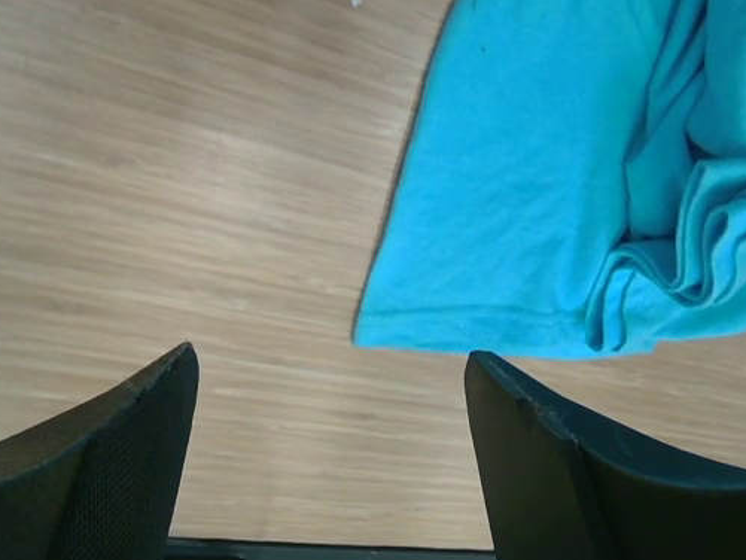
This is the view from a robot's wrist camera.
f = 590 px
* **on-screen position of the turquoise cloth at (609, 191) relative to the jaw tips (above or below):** above
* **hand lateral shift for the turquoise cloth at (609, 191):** 12 cm right
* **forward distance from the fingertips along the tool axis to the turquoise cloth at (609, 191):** 11 cm
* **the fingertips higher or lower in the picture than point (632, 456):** higher
